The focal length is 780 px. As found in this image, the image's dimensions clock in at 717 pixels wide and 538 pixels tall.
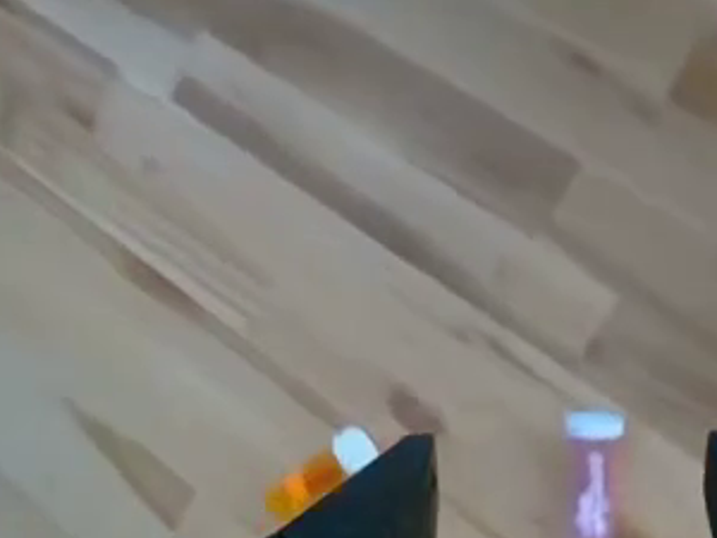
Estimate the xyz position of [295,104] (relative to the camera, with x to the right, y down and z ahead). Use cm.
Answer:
(-3.1, -8.7, 43.4)

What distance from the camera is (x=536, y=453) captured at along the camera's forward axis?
0.362 meters

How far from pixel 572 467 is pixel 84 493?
0.309 m

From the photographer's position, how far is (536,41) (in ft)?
1.208

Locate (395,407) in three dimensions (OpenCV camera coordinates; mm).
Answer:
(20, 72, 400)

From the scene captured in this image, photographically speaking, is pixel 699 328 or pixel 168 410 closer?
pixel 699 328

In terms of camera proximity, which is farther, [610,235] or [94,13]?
[94,13]

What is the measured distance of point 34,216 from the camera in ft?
1.723

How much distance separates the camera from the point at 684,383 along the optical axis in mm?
329

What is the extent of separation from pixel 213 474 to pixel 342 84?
0.228m

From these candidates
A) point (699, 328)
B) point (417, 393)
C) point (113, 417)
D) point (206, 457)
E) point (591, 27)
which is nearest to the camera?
point (699, 328)

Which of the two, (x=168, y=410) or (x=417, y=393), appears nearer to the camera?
(x=417, y=393)

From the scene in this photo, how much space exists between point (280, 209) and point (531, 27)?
0.534 feet

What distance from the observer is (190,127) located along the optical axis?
46.8 cm

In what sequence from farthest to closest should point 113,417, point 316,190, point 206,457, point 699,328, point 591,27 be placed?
1. point 113,417
2. point 206,457
3. point 316,190
4. point 591,27
5. point 699,328

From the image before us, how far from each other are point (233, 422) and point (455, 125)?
20.6 centimetres

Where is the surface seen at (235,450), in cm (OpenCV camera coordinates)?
(-6.7, 10.3, 44.9)

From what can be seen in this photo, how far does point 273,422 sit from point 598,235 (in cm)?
20.5

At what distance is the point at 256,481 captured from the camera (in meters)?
0.441

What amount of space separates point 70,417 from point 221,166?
186mm

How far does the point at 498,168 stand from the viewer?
0.376 metres

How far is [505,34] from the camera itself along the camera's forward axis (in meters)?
0.376

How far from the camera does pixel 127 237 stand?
1.604ft
